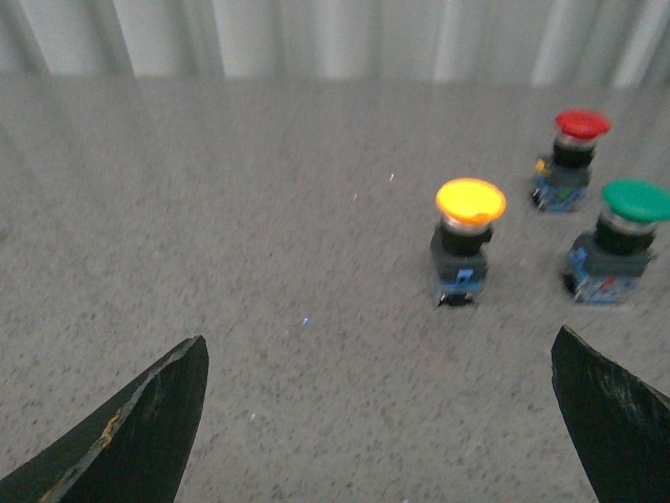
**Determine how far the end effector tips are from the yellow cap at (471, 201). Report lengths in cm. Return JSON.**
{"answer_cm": 15.8}

